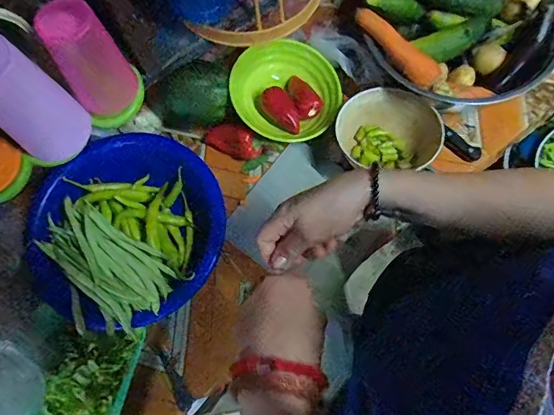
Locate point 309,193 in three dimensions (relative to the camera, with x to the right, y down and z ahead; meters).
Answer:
(0.032, -0.013, 0.410)

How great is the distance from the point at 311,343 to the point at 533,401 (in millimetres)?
171

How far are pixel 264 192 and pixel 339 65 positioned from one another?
0.760 feet

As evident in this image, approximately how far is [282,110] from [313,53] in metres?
0.106

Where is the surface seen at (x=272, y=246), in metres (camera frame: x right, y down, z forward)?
(-0.005, 0.041, 0.441)

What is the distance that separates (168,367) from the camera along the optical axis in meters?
0.588

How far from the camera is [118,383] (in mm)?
555

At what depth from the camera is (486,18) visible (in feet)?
2.061

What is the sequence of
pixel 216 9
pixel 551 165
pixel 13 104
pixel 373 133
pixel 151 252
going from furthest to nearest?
pixel 551 165
pixel 373 133
pixel 151 252
pixel 216 9
pixel 13 104

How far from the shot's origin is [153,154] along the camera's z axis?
61.3 centimetres

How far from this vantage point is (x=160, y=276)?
56.3 cm

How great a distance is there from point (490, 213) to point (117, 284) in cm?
43.6

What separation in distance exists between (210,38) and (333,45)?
0.224 metres

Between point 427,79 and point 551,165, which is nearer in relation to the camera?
point 427,79

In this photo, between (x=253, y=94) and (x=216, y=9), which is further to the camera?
(x=253, y=94)

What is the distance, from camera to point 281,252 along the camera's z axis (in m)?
0.435

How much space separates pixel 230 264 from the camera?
62.7cm

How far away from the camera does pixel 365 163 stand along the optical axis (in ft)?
2.096

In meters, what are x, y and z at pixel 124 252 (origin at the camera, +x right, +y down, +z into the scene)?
(-0.206, 0.061, 0.569)

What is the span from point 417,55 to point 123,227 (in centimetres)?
48.9

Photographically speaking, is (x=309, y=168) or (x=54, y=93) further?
(x=309, y=168)

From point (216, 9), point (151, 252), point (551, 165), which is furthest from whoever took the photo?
point (551, 165)

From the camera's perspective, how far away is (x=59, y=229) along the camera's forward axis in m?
0.589
